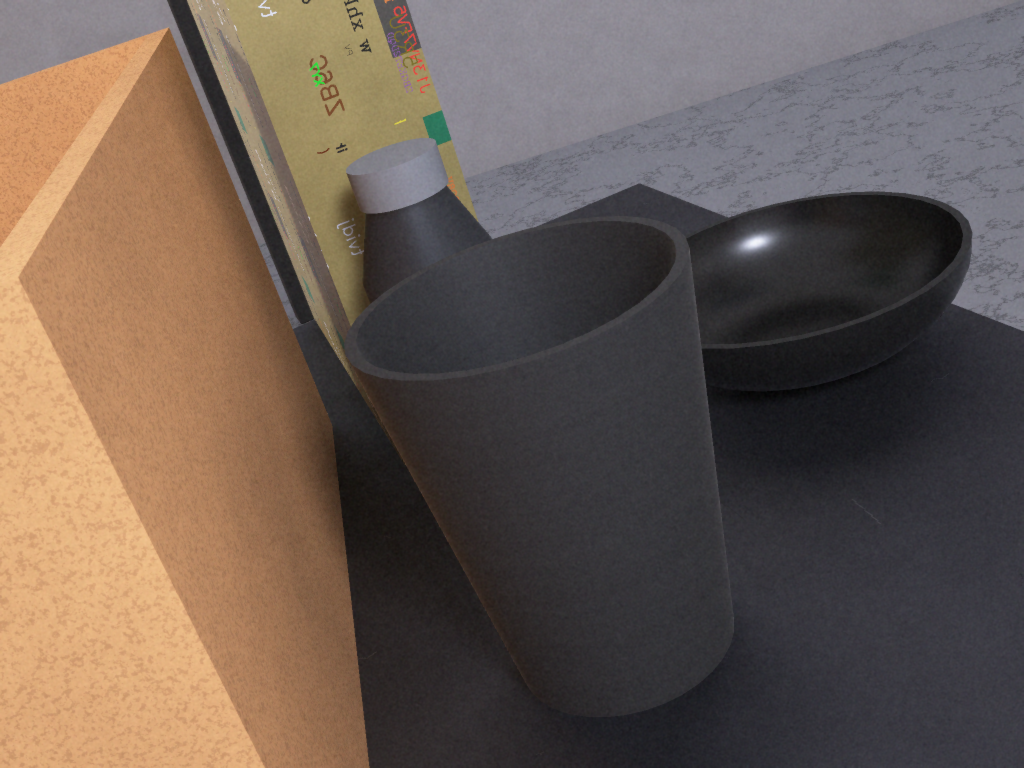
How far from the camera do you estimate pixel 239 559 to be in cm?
26.3

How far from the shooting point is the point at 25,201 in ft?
1.518

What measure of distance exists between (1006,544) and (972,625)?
33mm

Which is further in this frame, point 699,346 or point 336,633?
point 336,633

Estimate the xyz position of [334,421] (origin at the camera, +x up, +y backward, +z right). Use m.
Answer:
(-0.016, -0.529, -0.075)

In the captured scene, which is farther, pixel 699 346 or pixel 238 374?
pixel 238 374

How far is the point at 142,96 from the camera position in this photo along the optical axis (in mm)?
346

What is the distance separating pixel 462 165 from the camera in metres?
3.974

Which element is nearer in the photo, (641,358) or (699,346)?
(641,358)

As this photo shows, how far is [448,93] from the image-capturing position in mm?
3878

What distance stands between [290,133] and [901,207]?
0.746 ft

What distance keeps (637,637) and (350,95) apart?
0.703 feet

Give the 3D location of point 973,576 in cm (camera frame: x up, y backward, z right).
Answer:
(-5.0, -32.4, 11.9)

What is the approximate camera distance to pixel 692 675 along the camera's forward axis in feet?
1.039

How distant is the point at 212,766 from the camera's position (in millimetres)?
222

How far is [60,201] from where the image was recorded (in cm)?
22.5
